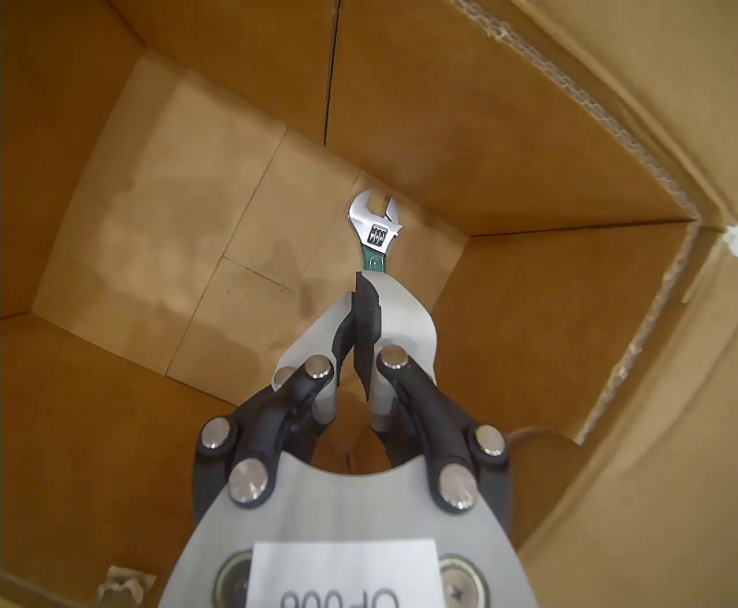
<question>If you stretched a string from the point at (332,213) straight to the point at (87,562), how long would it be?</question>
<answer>Around 225 mm</answer>
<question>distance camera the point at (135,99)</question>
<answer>Around 188 mm</answer>
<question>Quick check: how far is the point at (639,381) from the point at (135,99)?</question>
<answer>Around 322 mm</answer>
